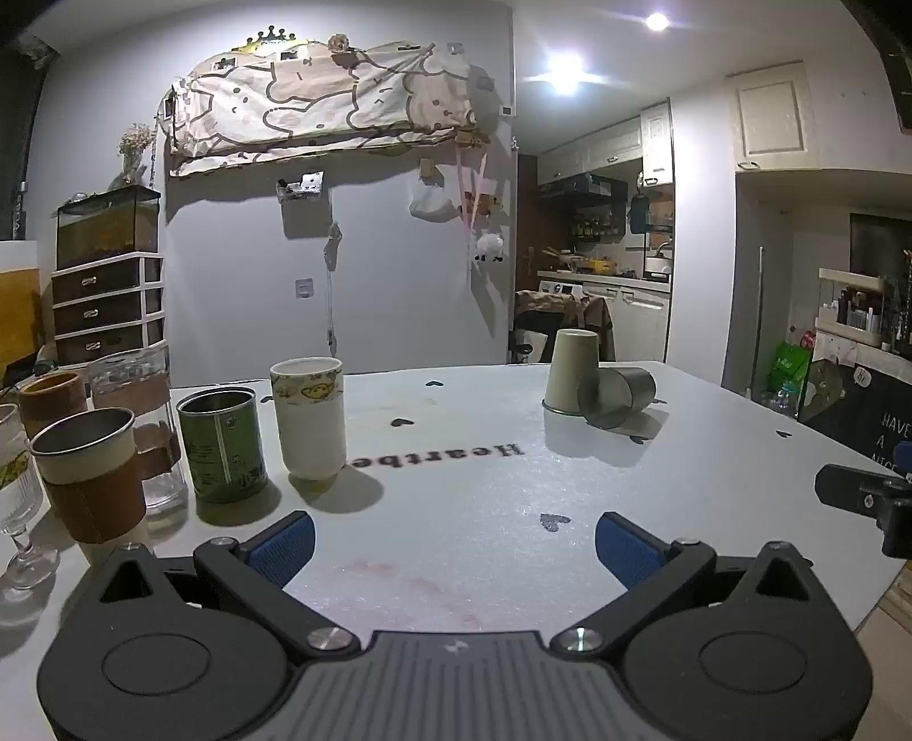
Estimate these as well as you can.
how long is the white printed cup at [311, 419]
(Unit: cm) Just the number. 10.7
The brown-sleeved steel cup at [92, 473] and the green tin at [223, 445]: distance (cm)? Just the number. 12.8
